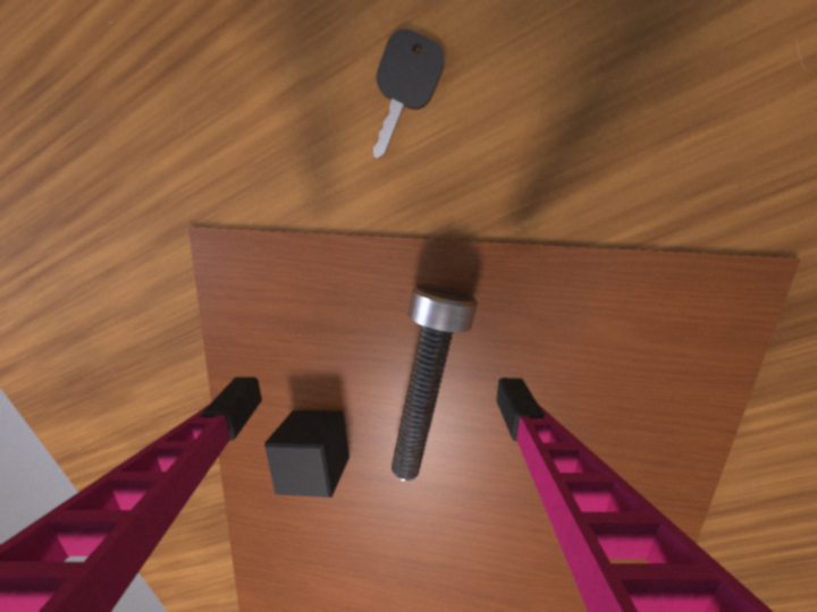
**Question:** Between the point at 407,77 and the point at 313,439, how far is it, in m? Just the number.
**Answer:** 0.175

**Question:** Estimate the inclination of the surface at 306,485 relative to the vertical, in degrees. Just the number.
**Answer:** 90

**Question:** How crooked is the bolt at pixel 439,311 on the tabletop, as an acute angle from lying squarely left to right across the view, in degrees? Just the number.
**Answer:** 79

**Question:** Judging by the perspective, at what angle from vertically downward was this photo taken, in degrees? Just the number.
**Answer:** 16

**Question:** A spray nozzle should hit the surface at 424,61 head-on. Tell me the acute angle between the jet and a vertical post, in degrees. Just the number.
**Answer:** 0

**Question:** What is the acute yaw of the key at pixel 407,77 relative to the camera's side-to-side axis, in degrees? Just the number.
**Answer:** 65

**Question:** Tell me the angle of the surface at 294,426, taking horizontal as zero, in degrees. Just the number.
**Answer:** 90

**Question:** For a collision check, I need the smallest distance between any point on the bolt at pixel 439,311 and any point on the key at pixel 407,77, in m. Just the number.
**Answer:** 0.062

